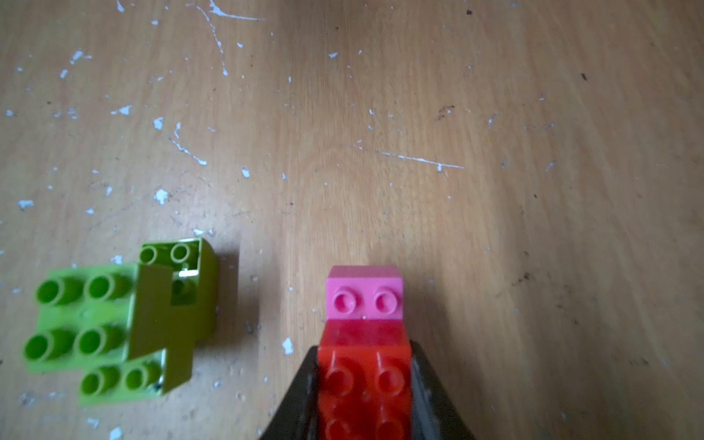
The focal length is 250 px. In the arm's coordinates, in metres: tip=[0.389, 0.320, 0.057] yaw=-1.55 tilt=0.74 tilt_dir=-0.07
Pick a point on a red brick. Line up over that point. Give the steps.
Red brick: pixel (363, 384)
Going straight down, the gripper lands at: (356, 358)
Gap right in the image ~ 0.001 m
Gap up in the image ~ -0.003 m
Image right, in the arm's axes = (cos(yaw), sin(yaw)) = (cos(-1.55), sin(-1.55)) = (0.021, -1.000)
Image up, in the arm's axes = (-sin(yaw), cos(yaw)) = (1.000, 0.021)
Move = gap right * image right + gap up * image up = 0.001 * (0.021, -1.000) + (-0.003) * (1.000, 0.021) = (-0.003, -0.001) m
Goal = tip + move = (0.389, 0.320) + (-0.003, -0.001) = (0.386, 0.319) m
Length of the move = sqrt((-0.003)**2 + (-0.001)**2) = 0.003 m
Lined up to begin with (within 0.02 m)? 0.003 < 0.02, so yes
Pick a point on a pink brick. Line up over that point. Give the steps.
Pink brick: pixel (365, 294)
Going straight down, the gripper lands at: (356, 358)
Gap right in the image ~ 0.002 m
Gap up in the image ~ 0.023 m
Image right, in the arm's axes = (cos(yaw), sin(yaw)) = (cos(-1.55), sin(-1.55)) = (0.021, -1.000)
Image up, in the arm's axes = (-sin(yaw), cos(yaw)) = (1.000, 0.021)
Move = gap right * image right + gap up * image up = 0.002 * (0.021, -1.000) + 0.023 * (1.000, 0.021) = (0.023, -0.002) m
Goal = tip + move = (0.389, 0.320) + (0.023, -0.002) = (0.412, 0.318) m
Length of the move = sqrt(0.023**2 + (-0.002)**2) = 0.023 m
Lined up to begin with (within 0.02 m)? 0.023 >= 0.02, so no
